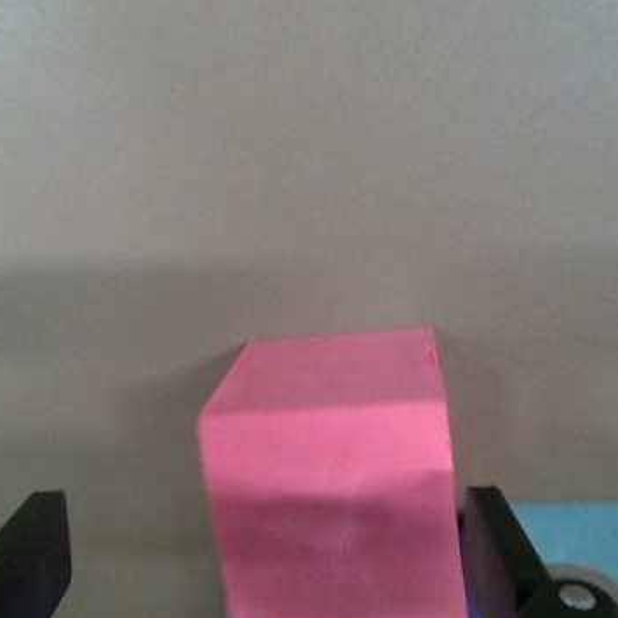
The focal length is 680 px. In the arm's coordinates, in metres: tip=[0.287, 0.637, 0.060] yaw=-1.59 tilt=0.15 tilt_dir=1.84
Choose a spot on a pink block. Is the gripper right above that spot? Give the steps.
Pink block: at (328, 453)
Where the gripper would land: (269, 496)
Error right in the image ≈ 0.015 m
Error up in the image ≈ 0.013 m
Image right, in the arm's axes = (cos(yaw), sin(yaw)) = (cos(-1.59), sin(-1.59)) = (-0.019, -1.000)
Image up, in the arm's axes = (-sin(yaw), cos(yaw)) = (1.000, -0.019)
Move = error right × image right + error up × image up = 0.015 × (-0.019, -1.000) + 0.013 × (1.000, -0.019) = (0.013, -0.015) m
New position = tip + move = (0.287, 0.637) + (0.013, -0.015) = (0.300, 0.622) m
Length of the move = √(0.013² + (-0.015)²) = 0.01985 m
Lined up (within 0.02 m)? 0.01985 < 0.02, so yes
